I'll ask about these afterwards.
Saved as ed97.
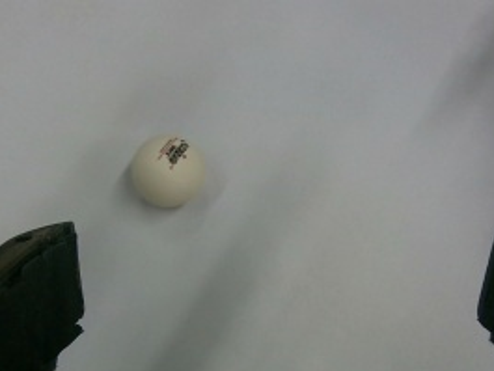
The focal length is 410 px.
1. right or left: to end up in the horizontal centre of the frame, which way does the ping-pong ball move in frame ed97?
right
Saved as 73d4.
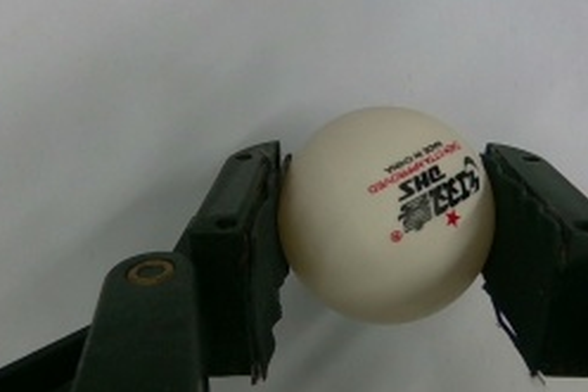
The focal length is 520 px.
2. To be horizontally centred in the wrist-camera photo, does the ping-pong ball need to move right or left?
left
